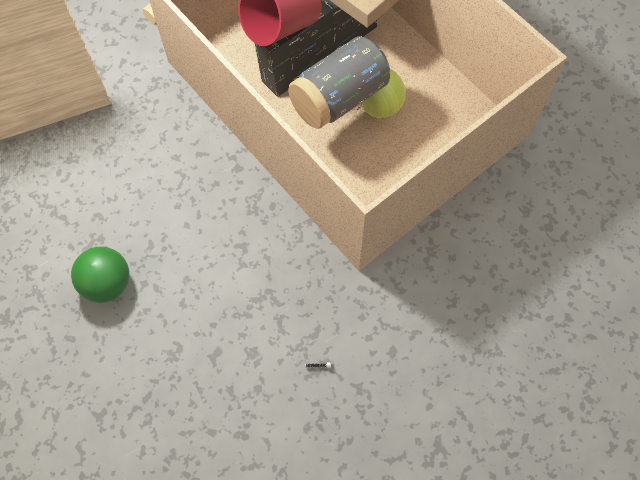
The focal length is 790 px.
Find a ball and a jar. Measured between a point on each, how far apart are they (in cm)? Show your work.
Ball: at (100, 274), depth ≈ 90.8 cm
Jar: at (340, 82), depth ≈ 92.0 cm
Gap in the image plane ≈ 35.3 cm
Depth gap = 92.0 - 90.8 = 1.2 cm
Straight-line distance = sqrt(gap in the image plane^2 + depth gap^2) = sqrt(35.3^2 + 1.2^2) = 35.3 cm
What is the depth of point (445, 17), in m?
1.03
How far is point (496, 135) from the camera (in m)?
0.94
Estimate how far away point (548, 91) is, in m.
0.94
